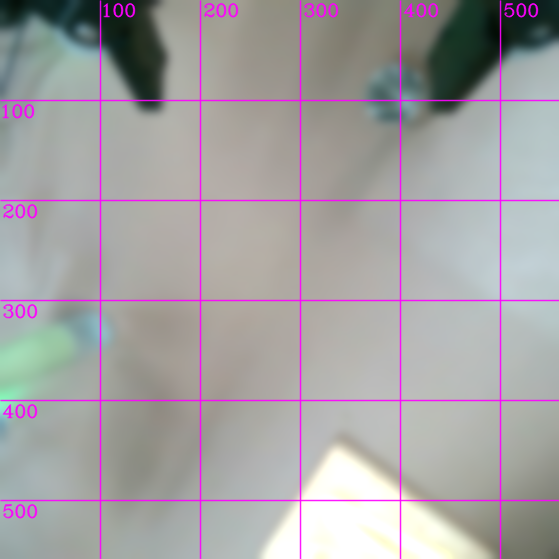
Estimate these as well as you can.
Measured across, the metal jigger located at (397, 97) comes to 1.9 inches.
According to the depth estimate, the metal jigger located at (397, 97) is 15.4 inches from the camera.
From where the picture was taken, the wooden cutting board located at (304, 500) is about 26.0 inches away.
